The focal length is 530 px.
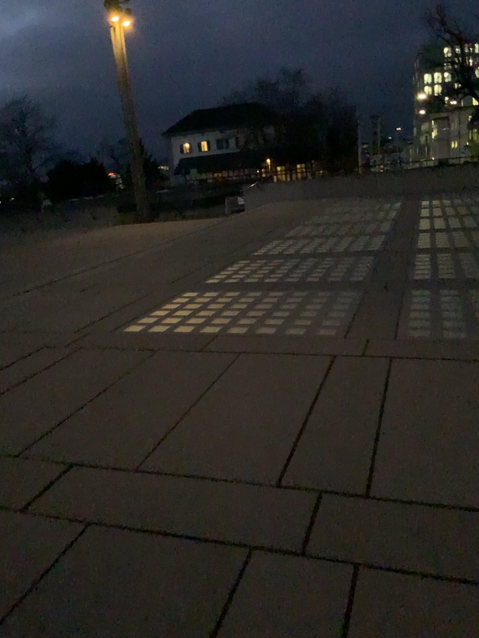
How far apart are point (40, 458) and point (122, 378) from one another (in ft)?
3.53

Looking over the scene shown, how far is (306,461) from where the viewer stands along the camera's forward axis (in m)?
2.59

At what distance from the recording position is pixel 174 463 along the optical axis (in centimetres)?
270

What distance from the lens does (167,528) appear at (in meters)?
2.22

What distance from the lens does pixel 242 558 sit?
2006mm

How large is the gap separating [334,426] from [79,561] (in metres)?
1.45

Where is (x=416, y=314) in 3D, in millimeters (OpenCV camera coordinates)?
(1570, 18, 4684)

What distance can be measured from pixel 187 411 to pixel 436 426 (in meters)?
1.45

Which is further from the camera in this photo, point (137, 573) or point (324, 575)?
point (137, 573)

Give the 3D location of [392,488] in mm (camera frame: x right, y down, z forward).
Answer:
(665, 766, 2305)

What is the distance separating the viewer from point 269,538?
6.87ft

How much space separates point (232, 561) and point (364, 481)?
0.72 metres

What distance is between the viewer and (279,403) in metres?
3.27

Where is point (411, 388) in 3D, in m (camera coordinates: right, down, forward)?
(1.06, 0.47, 3.24)

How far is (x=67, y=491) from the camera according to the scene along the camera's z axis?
2.56 m

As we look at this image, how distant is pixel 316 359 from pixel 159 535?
204 centimetres

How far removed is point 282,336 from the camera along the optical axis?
4.51m

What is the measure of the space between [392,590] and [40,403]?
8.64 feet

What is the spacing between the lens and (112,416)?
331 centimetres
